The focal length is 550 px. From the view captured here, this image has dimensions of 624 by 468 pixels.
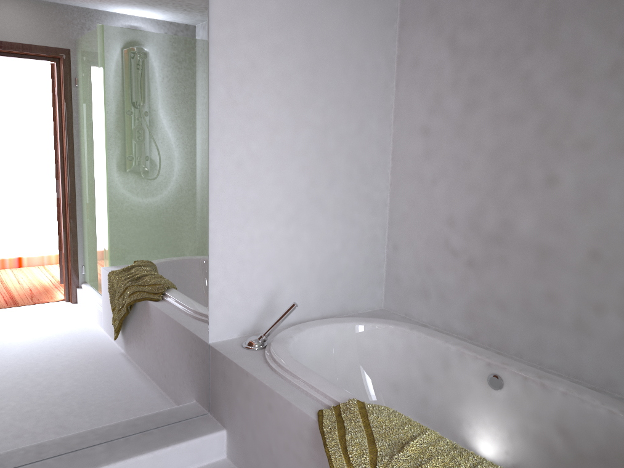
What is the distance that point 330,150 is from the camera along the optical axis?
2.65 m

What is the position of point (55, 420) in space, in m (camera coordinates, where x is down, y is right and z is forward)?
(0.70, -0.96, 2.05)

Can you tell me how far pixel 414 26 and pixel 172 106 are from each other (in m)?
1.30

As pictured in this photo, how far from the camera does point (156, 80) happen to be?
6.85 ft

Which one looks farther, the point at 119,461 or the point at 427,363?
the point at 427,363

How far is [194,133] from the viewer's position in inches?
86.9

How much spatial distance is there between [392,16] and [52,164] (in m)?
1.77

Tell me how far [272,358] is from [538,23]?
1703 mm

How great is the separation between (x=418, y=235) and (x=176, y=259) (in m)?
1.22

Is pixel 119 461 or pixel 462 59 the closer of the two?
pixel 119 461

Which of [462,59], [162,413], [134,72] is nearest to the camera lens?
[134,72]

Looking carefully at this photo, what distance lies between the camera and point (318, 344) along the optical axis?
2.57 m

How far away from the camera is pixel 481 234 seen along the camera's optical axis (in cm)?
245

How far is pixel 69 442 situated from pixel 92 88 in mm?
1336

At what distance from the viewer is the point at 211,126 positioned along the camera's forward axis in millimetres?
2269

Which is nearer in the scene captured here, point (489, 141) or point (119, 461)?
point (119, 461)

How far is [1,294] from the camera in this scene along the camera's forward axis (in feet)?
6.18

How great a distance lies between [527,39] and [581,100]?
354 mm

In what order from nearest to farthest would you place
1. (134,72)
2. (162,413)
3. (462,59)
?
(134,72) < (162,413) < (462,59)

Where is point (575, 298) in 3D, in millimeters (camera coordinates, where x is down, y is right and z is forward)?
(249, 1020, 2117)

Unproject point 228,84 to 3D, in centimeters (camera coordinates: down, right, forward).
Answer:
(-63, -35, 229)

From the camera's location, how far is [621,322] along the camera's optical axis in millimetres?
1980

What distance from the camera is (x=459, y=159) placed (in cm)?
252
